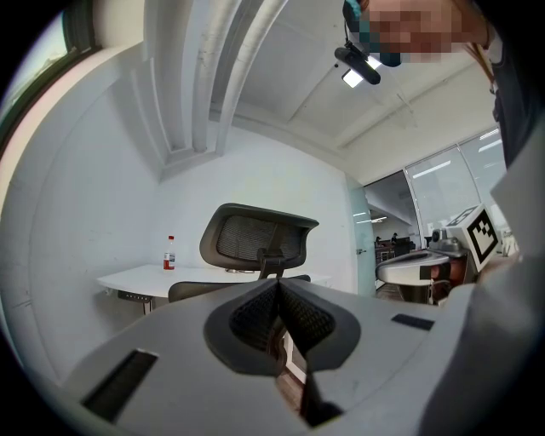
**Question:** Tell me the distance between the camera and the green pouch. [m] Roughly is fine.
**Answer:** I can't find the green pouch in this picture.

